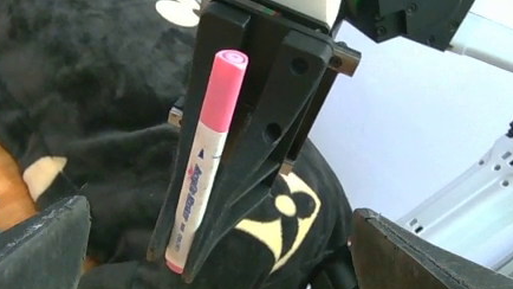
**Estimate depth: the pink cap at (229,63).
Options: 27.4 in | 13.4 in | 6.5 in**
6.5 in

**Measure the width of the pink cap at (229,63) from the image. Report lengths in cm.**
1.2 cm

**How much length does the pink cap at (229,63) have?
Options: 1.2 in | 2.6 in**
1.2 in

